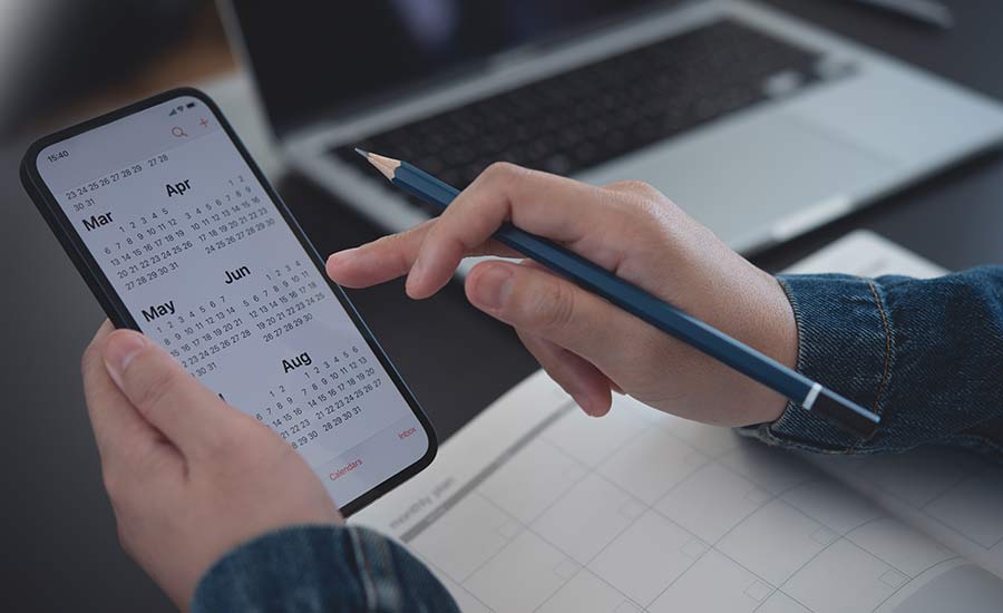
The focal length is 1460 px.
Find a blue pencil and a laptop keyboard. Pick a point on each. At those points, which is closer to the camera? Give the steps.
Blue pencil: at (650, 305), depth: about 43.2 cm
Laptop keyboard: at (603, 107), depth: about 68.5 cm
Comparison: 43.2 < 68.5
Closer: blue pencil
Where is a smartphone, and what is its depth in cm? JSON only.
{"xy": [229, 285], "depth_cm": 47.0}
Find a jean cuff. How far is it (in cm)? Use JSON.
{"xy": [835, 359], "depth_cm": 47.4}
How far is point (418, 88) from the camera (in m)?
0.690
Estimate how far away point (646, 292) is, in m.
0.439
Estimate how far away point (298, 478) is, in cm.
39.9
